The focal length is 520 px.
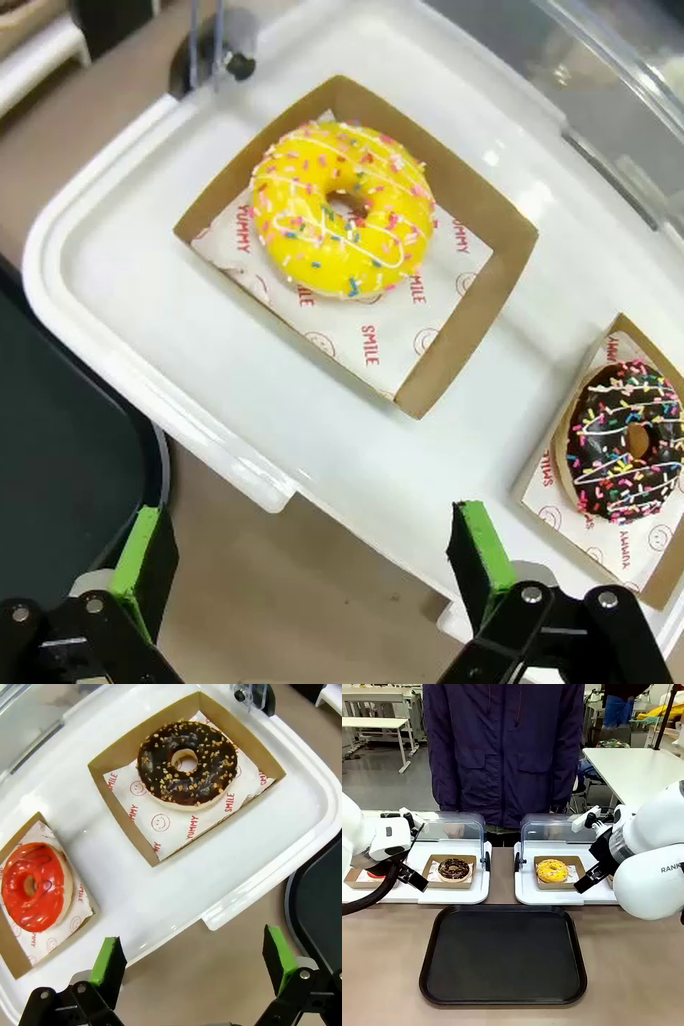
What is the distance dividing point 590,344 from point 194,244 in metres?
0.237

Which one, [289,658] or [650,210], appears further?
[650,210]

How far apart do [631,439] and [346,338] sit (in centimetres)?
16.8

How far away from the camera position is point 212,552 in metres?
0.227

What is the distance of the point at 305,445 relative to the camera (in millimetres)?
240

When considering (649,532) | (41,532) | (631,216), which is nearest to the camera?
(41,532)

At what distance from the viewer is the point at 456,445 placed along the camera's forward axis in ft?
0.852

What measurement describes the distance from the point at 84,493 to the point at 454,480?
0.608 feet

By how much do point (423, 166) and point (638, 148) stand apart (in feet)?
0.547

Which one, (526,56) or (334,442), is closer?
(334,442)

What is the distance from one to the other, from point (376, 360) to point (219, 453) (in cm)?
9.1

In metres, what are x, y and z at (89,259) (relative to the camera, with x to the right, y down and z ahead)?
(-0.124, -0.041, 0.229)

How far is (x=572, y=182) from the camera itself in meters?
0.316

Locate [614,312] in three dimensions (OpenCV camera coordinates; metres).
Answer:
(0.177, -0.020, 0.303)

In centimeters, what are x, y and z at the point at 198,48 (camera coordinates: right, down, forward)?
(-6.6, -13.6, 20.6)

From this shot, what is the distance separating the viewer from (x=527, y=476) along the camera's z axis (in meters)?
0.250

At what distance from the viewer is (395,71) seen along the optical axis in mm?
301

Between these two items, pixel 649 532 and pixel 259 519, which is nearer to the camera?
pixel 259 519

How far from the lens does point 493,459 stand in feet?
0.863

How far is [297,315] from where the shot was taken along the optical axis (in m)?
0.251

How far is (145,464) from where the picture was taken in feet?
0.744

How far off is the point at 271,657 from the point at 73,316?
0.190m

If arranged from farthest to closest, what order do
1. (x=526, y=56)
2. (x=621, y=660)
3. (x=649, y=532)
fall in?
1. (x=526, y=56)
2. (x=649, y=532)
3. (x=621, y=660)
